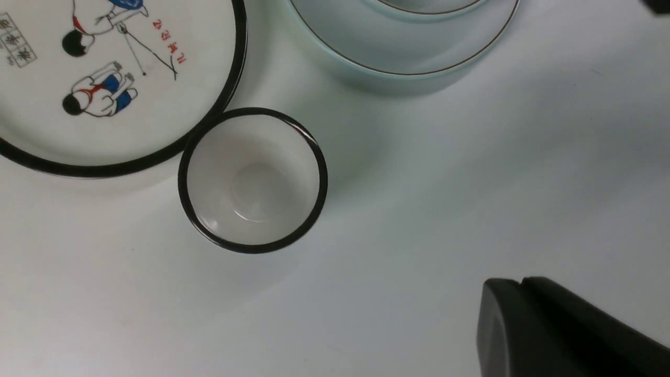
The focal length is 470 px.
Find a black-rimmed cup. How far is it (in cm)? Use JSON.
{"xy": [252, 166], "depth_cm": 31.4}
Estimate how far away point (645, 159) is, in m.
0.365
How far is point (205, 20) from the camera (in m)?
0.319
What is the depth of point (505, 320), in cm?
9.7
